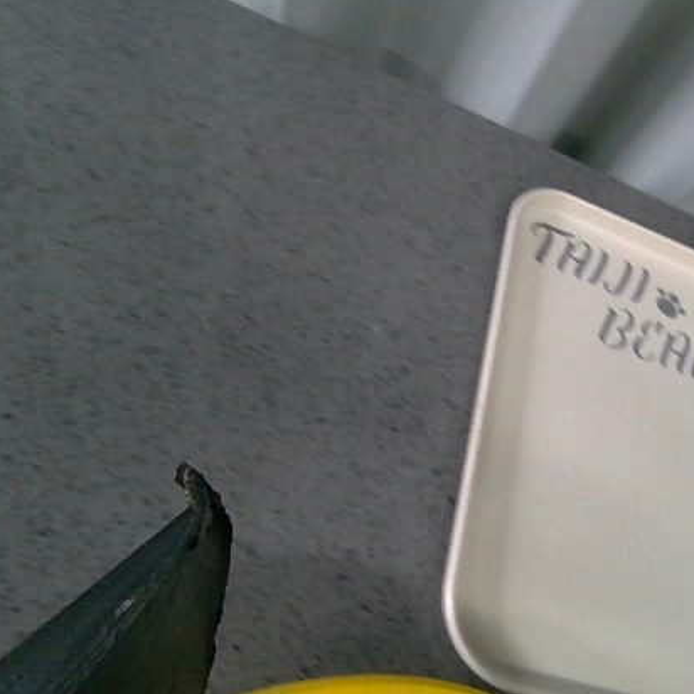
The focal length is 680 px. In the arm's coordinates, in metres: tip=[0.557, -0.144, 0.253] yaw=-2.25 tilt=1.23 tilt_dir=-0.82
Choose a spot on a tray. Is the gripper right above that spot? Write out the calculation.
Tray: pixel (661, 386)
Going straight down, the gripper lands at: (316, 680)
Error right in the image ≈ 0.191 m
Error up in the image ≈ 0.188 m
Image right, in the arm's axes = (cos(yaw), sin(yaw)) = (cos(-2.25), sin(-2.25)) = (-0.628, -0.778)
Image up, in the arm's axes = (-sin(yaw), cos(yaw)) = (0.778, -0.628)
Move = error right × image right + error up × image up = 0.191 × (-0.628, -0.778) + 0.188 × (0.778, -0.628) = (0.026, -0.267) m
Goal = tip + move = (0.557, -0.144) + (0.026, -0.267) = (0.583, -0.411) m
Distance to move = √(0.026² + (-0.267)²) = 0.268 m
Lined up (within 0.02 m)? 0.268 ≥ 0.02, so no
